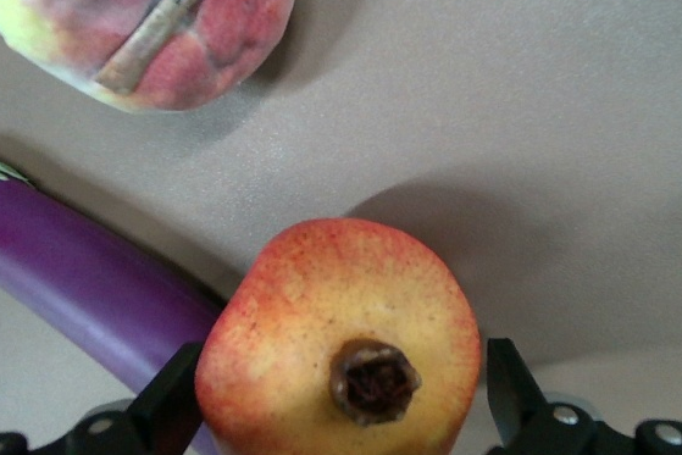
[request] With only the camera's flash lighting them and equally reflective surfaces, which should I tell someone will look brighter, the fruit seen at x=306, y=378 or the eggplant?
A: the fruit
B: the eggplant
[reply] A
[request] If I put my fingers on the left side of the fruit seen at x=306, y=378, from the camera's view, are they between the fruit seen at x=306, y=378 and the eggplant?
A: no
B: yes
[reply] B
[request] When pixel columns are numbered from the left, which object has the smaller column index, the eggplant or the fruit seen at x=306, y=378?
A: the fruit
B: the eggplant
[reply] B
